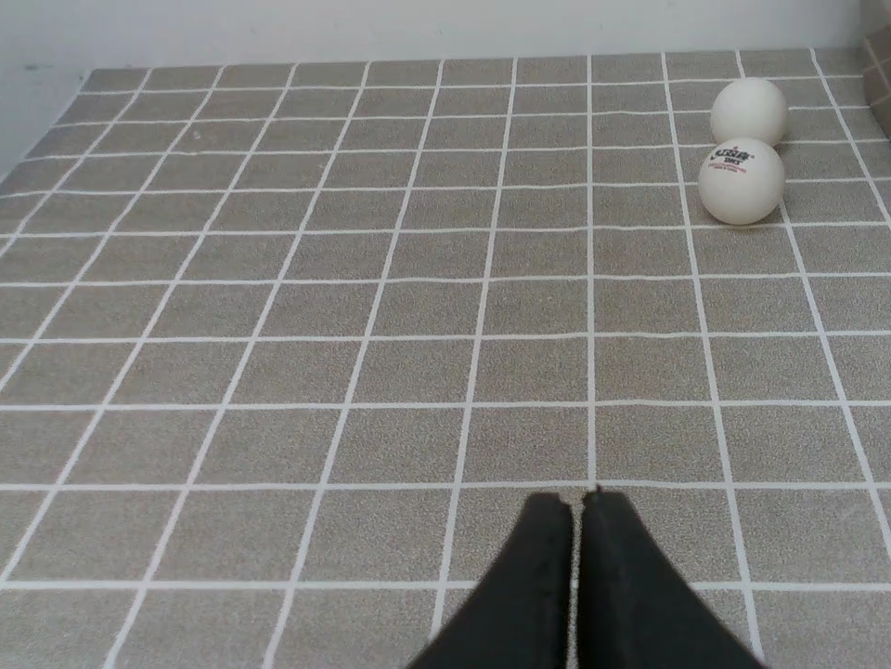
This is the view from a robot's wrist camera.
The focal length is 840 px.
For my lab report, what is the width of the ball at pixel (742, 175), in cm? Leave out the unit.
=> 4.1
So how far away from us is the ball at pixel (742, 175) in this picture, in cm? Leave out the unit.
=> 40.2
